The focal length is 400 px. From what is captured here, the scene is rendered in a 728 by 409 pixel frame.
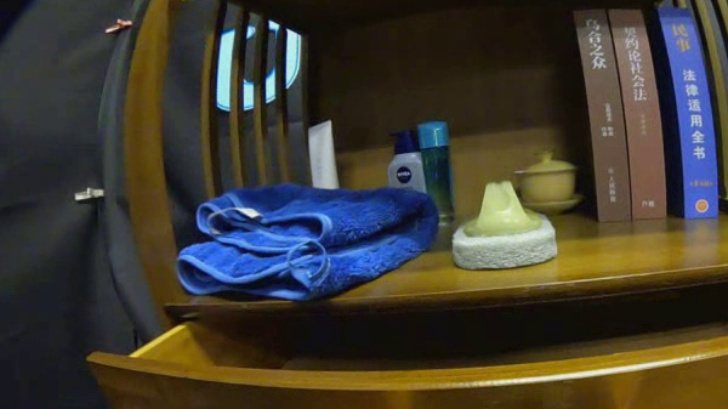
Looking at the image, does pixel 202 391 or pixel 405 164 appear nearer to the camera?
pixel 202 391

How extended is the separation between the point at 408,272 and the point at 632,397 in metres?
0.19

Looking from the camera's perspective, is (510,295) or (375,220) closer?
(510,295)

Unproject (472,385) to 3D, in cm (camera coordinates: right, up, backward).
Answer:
(3.2, -6.7, -11.4)

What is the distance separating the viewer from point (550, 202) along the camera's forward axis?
42.3cm

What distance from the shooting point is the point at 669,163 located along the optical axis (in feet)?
1.03

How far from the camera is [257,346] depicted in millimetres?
351

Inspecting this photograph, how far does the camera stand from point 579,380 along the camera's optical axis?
10.1cm

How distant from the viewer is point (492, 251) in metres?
0.24

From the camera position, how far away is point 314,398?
0.13 metres

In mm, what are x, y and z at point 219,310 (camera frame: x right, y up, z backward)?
(-113, -80, -274)

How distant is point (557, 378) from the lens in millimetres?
104

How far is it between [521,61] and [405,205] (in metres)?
0.35

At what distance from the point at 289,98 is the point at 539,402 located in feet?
1.89

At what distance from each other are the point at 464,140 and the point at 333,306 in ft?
1.29

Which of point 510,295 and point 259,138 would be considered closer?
point 510,295

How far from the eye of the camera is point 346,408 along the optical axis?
0.13 metres
